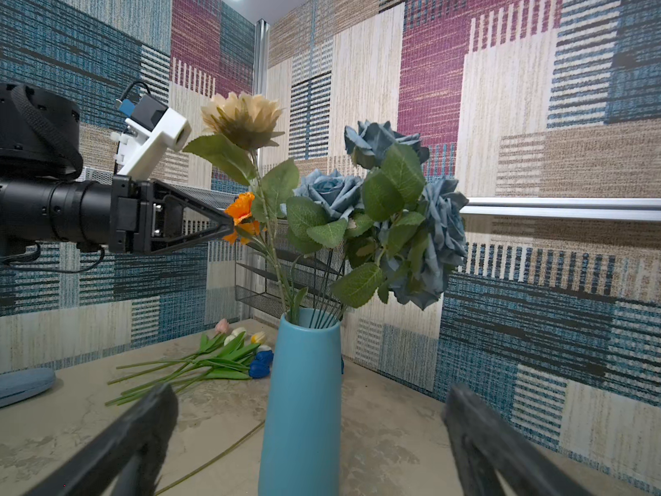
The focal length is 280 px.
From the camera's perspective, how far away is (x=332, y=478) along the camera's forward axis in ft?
1.043

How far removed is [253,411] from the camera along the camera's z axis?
49.2cm

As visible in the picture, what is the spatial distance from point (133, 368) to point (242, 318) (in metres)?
0.427

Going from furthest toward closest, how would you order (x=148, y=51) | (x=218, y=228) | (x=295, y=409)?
1. (x=148, y=51)
2. (x=295, y=409)
3. (x=218, y=228)

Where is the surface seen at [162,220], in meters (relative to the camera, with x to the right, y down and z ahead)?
(-0.153, -0.023, 0.241)

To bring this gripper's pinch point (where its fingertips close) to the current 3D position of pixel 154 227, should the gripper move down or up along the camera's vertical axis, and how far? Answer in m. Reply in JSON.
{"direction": "up", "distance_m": 0.066}

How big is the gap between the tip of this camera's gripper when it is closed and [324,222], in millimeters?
183

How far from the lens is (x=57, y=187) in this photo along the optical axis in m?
0.228

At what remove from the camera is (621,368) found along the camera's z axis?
18.83 inches

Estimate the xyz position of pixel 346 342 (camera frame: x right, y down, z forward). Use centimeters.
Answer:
(4.0, 24.0, 77.1)

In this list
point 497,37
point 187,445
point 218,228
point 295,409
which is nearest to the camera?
point 218,228

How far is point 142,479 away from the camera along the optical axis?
76mm

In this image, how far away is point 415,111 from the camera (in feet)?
2.095

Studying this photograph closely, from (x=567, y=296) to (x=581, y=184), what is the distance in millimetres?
179

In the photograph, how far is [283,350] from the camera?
0.304m

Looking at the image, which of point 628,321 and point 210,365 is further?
point 210,365

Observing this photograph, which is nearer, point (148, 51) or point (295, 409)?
point (295, 409)

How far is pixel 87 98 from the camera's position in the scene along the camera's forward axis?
1.920 ft

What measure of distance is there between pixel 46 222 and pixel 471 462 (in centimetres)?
32.2

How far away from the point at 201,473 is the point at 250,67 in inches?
40.34

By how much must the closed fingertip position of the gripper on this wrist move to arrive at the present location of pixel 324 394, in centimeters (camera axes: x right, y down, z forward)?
(0.0, 9.8, 20.6)

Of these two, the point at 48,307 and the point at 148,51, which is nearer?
the point at 48,307

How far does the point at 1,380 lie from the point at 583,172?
1038mm

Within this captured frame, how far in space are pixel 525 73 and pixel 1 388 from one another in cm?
103.5

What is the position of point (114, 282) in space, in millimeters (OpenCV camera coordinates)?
(-551, 81, 668)

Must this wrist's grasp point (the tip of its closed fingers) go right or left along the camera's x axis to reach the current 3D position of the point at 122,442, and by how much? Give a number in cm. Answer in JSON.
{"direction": "left", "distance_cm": 4.4}

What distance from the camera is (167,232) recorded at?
0.812ft
